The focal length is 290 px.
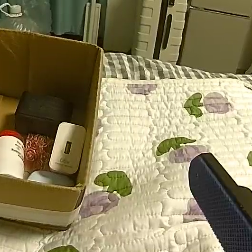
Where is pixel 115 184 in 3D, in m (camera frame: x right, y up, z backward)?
(-0.010, -0.066, -0.323)

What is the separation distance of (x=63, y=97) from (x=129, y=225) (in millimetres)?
201

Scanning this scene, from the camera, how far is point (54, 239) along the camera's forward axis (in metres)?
0.272

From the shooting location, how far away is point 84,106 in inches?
15.22

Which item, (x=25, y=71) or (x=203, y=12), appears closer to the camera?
(x=25, y=71)

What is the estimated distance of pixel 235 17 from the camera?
161.8 centimetres

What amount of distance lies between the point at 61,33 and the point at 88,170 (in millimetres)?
2126

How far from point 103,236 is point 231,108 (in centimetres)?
26.5

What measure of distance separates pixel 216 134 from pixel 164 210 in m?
0.145

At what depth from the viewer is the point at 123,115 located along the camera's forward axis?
401 millimetres

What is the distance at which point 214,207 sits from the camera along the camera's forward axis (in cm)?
9.5

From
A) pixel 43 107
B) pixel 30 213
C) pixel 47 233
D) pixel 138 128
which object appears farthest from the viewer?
pixel 138 128

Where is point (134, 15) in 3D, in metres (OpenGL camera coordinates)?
(0.074, 0.789, -2.024)

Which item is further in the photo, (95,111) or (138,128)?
(138,128)

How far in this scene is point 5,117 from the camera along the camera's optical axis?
0.356 m

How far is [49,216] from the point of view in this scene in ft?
0.811

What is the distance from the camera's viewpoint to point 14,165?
27.0cm

